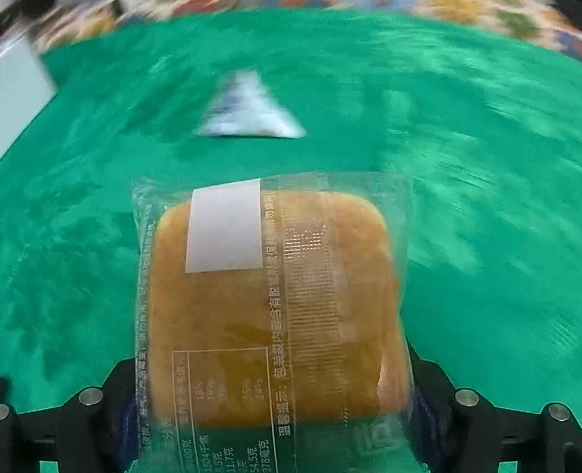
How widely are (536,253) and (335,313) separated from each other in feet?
0.471

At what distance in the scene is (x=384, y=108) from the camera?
23.0cm

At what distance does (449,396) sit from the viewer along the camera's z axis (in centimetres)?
7.3

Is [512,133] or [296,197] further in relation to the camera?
[512,133]

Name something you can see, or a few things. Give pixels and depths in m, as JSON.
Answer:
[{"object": "wrapped bread", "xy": [274, 314], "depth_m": 0.088}]

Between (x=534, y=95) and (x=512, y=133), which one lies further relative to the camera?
(x=534, y=95)

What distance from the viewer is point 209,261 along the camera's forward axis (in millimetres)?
97

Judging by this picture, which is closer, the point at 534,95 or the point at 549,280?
the point at 549,280

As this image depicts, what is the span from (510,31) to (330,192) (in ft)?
2.180

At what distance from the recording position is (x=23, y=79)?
0.286 m

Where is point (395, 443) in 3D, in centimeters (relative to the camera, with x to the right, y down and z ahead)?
(2.6, 5.1, 7.1)

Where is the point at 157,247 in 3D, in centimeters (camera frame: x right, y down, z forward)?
(-4.2, 0.3, 10.2)

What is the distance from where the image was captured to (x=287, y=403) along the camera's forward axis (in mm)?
75

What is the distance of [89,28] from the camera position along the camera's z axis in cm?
71.0

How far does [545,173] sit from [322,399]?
0.713 feet

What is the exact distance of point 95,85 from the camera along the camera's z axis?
31.8 centimetres

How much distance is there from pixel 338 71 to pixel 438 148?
11.5 cm

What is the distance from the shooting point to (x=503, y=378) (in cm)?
12.5
